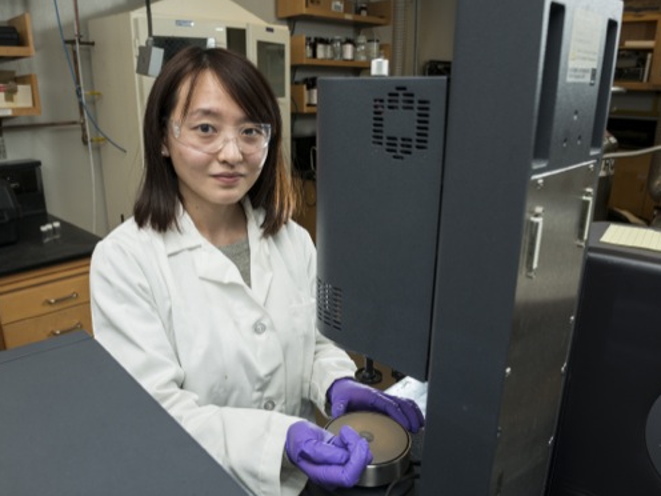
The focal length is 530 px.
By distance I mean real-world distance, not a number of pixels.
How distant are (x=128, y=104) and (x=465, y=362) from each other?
7.81 ft

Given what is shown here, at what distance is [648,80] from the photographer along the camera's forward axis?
443 centimetres

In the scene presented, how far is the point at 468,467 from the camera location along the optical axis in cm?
56

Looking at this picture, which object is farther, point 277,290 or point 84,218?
point 84,218

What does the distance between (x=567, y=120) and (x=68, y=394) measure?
0.51m

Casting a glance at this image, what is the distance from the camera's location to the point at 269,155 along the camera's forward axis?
1229mm

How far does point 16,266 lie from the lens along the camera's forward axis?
1.95 metres

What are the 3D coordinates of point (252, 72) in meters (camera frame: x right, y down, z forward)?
(-0.16, -0.36, 1.08)

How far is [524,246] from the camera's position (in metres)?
0.48

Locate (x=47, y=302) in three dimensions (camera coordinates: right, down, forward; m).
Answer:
(-1.11, 0.21, 2.04)

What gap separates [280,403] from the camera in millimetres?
1162

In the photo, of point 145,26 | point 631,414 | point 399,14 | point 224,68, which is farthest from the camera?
point 399,14

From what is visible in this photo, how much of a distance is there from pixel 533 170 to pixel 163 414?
0.37 m

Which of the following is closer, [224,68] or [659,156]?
[224,68]

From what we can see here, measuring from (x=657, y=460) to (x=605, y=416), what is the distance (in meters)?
0.08

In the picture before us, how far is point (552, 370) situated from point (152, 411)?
46cm

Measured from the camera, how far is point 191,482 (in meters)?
0.34

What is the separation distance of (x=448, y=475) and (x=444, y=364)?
5.1 inches

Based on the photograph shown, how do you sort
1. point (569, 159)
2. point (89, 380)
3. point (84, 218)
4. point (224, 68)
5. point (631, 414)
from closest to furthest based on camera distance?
point (89, 380), point (569, 159), point (631, 414), point (224, 68), point (84, 218)

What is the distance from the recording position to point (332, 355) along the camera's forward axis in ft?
4.07

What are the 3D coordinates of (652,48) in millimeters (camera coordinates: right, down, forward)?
(2532, -1569, 4322)

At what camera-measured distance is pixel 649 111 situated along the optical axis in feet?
16.0

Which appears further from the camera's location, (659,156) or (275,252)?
(659,156)
